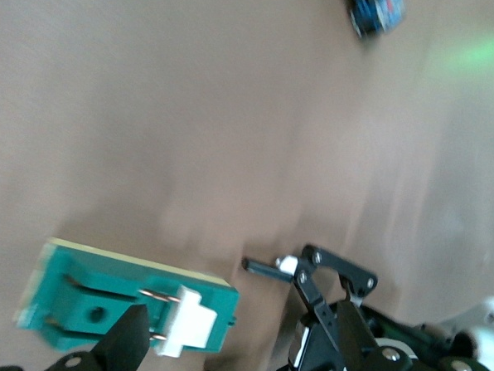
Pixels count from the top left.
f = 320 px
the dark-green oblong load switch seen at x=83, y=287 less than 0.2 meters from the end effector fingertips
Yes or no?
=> Yes.
